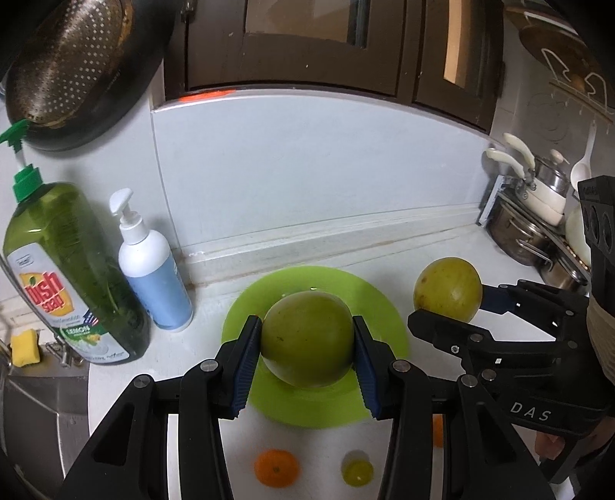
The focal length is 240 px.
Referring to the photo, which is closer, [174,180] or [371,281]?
[174,180]

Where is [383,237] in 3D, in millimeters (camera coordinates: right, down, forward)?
(148, -45, 424)

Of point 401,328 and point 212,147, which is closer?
point 212,147

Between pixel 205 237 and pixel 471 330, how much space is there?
1.030 feet

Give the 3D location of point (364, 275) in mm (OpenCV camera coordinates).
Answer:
(96, 24, 370)

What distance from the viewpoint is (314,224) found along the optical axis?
0.36m

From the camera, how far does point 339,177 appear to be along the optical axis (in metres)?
0.32

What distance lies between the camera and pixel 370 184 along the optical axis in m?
0.35

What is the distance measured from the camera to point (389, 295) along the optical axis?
1.119 feet

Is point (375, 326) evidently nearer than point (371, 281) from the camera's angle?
Yes

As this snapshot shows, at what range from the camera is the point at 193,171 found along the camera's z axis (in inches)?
9.42

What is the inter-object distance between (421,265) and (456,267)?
0.30m

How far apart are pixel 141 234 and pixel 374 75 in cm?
40.2

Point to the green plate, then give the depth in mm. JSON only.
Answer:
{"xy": [388, 319], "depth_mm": 287}

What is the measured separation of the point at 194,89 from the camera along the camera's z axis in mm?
222

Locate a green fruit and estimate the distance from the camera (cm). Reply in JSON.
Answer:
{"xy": [308, 339], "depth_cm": 9.4}

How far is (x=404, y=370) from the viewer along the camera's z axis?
0.241 feet

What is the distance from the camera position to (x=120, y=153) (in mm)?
183
